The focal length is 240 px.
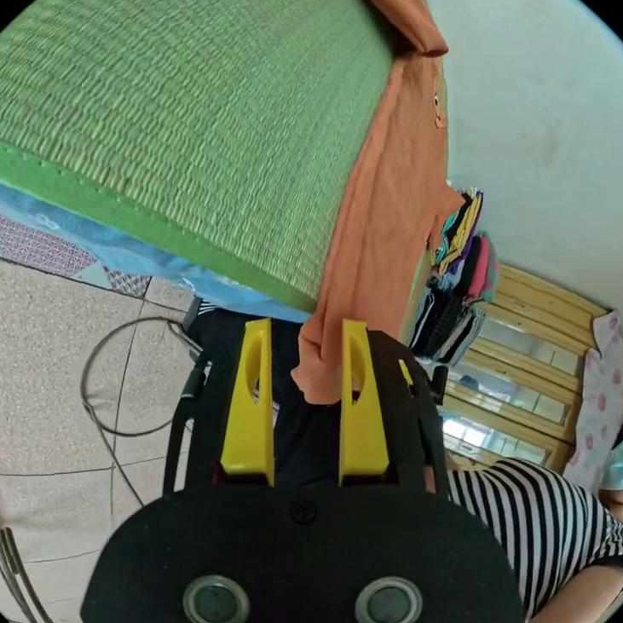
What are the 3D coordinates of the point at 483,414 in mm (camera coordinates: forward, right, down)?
(1331, 1211, 687)

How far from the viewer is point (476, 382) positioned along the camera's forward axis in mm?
1395

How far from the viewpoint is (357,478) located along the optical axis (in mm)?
59

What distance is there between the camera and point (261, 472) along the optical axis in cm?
5.7

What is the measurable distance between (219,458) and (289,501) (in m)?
0.03

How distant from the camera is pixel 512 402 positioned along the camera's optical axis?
125.7cm

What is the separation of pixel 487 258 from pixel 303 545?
1.55m

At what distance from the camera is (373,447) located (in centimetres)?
6.4

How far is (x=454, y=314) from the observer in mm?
1162

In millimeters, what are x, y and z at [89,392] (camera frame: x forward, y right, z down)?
(572, -759, 260)

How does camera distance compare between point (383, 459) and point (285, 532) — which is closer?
point (285, 532)

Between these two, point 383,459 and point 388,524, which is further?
point 383,459

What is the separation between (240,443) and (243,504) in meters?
0.02

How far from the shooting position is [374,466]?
0.06m

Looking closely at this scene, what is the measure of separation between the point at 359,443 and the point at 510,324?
1872 millimetres

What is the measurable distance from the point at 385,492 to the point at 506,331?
6.137 ft

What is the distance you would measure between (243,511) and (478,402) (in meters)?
1.86

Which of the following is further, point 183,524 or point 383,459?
point 383,459

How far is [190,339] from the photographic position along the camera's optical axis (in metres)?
0.75

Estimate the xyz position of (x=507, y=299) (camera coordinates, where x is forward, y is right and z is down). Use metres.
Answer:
(1.381, 1.384, -0.111)

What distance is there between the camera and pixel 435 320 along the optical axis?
1201 mm
